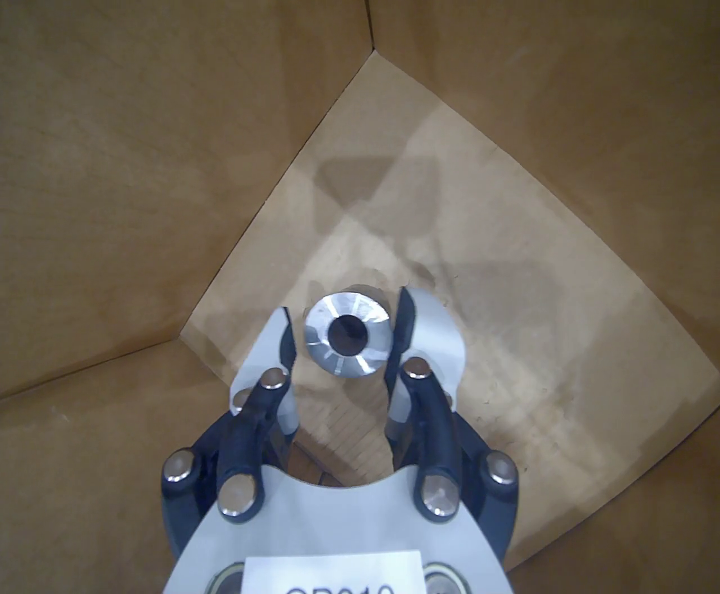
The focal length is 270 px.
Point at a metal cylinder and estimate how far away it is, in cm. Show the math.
Pixel: (349, 333)
Edge pixels: (342, 291), (353, 377)
Apparent size = sqrt((353 - 342)^2 + (377 - 291)^2) = 87 px
Physical size ≈ 3.9 cm
Distance = focal length * physical size / apparent size = 270 * 3.9 / 87 = 12.1 cm
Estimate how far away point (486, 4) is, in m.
0.08
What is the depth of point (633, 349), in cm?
14.3
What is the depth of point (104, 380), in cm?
13.3
